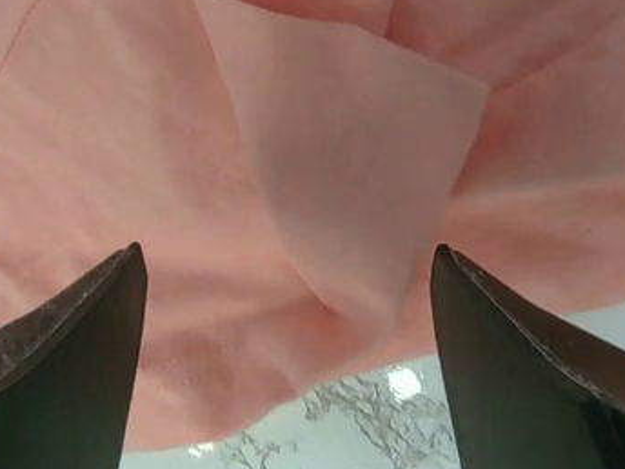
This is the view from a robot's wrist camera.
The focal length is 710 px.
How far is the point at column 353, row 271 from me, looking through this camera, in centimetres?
Estimated at 17.9 centimetres.
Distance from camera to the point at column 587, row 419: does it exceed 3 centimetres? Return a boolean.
true
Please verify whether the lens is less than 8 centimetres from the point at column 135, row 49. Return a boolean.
false
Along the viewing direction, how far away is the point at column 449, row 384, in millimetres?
Its depth is about 139 millimetres.
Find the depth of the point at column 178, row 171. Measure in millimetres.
That's 194 millimetres.
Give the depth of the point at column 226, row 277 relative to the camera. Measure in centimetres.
Roughly 20.5 centimetres from the viewpoint.
